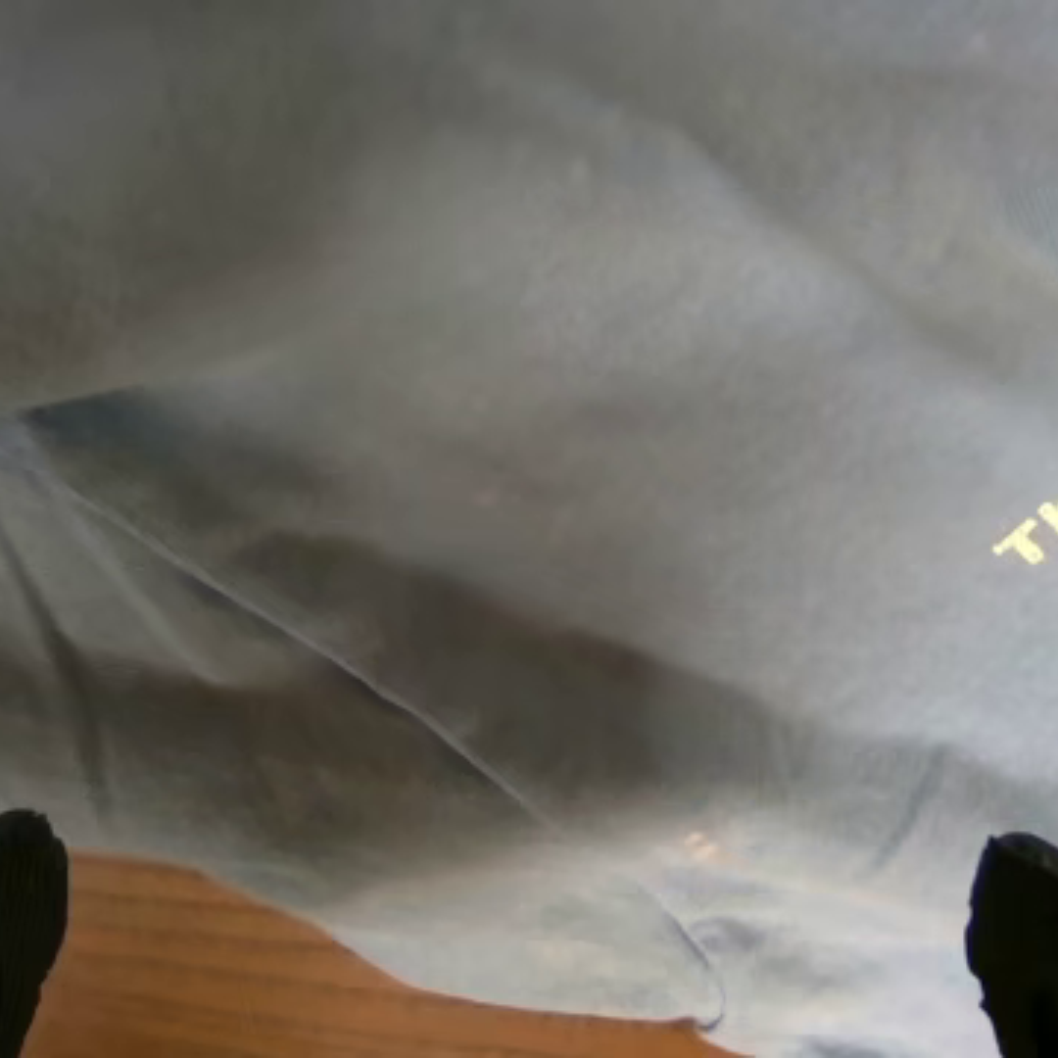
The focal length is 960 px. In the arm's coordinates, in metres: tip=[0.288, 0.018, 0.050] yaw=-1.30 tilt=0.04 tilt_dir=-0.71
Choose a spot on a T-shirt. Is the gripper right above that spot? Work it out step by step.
T-shirt: pixel (556, 468)
Going straight down, the gripper lands at: (504, 587)
Offset right in the image ≈ 0.008 m
Offset up in the image ≈ 0.020 m
Image right, in the arm's axes = (cos(yaw), sin(yaw)) = (cos(-1.30), sin(-1.30)) = (0.267, -0.964)
Image up, in the arm's axes = (-sin(yaw), cos(yaw)) = (0.964, 0.267)
Move = offset right · image right + offset up · image up = 0.008 · (0.267, -0.964) + 0.020 · (0.964, 0.267) = (0.021, -0.002) m
Goal = tip + move = (0.288, 0.018) + (0.021, -0.002) = (0.309, 0.016) m
Length of the move = √(0.021² + (-0.002)²) = 0.021 m
Lined up (within 0.02 m)? 0.021 ≥ 0.02, so no
